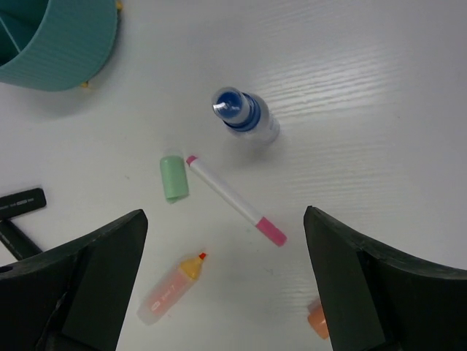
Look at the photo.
Q1. What side-to-side motion aligns the claw with the small orange cap located at (317, 319) (m)? A rough figure will do.
A1. 0.08 m to the right

Q2. fingertips—the round teal plastic organiser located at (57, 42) distance (m)? A rough figure will do.
A2. 0.21 m

Q3. How far are the fingers' ends from the pink marker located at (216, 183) (m)? A rough figure will do.
A3. 0.14 m

